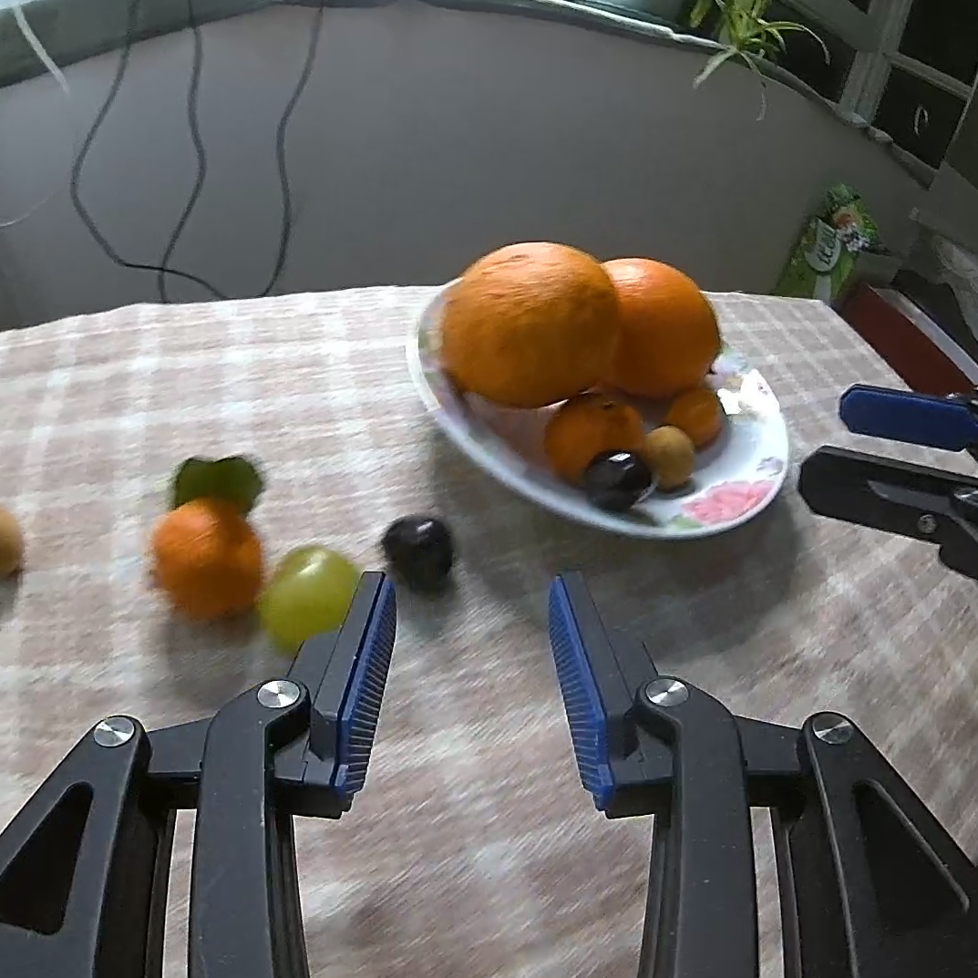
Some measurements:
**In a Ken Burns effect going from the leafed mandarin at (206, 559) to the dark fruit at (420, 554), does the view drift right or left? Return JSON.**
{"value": "right"}

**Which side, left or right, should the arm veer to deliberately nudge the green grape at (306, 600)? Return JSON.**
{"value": "left"}

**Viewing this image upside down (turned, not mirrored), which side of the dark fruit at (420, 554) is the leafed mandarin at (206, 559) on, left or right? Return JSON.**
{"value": "right"}

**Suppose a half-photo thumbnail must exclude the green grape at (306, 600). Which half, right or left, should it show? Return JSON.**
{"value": "right"}

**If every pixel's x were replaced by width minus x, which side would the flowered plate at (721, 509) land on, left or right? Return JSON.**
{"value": "left"}

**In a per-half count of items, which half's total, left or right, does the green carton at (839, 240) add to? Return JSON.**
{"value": "right"}

